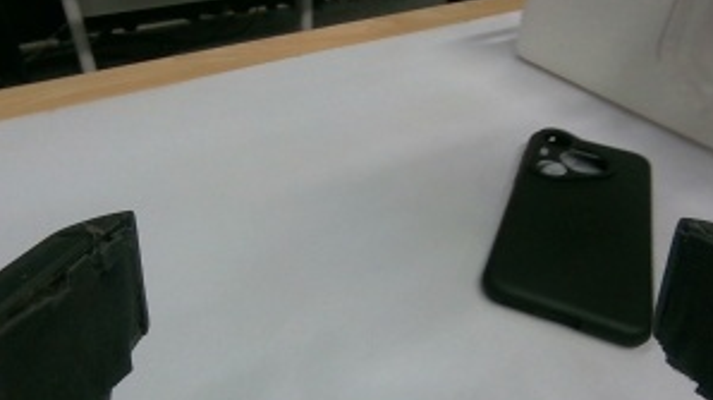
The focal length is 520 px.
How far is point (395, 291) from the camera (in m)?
0.25
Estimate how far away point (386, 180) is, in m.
0.32
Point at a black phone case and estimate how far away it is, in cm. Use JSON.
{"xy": [568, 267], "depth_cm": 25.3}
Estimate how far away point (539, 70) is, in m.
0.46
